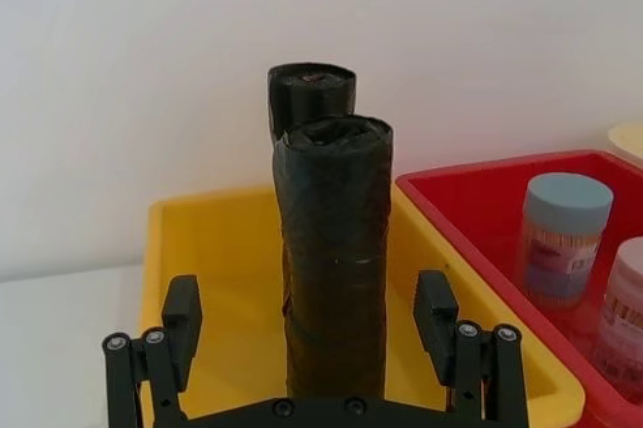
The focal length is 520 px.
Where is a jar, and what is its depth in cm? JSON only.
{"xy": [568, 208], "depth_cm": 30.3}
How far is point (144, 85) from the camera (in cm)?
35.0
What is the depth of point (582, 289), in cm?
33.0
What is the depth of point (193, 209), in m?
0.38
